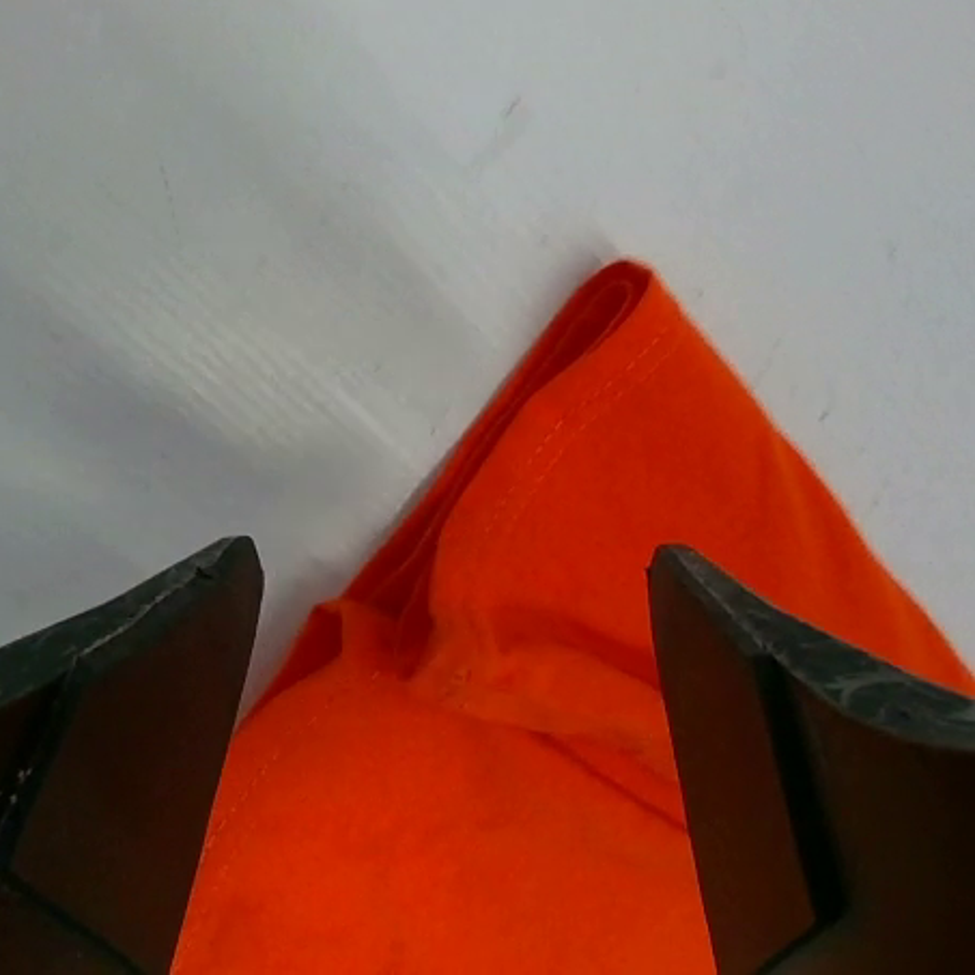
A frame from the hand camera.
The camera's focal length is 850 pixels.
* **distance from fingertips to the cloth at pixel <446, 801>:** 8.8 centimeters
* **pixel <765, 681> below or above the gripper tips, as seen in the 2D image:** below
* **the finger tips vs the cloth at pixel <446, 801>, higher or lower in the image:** higher
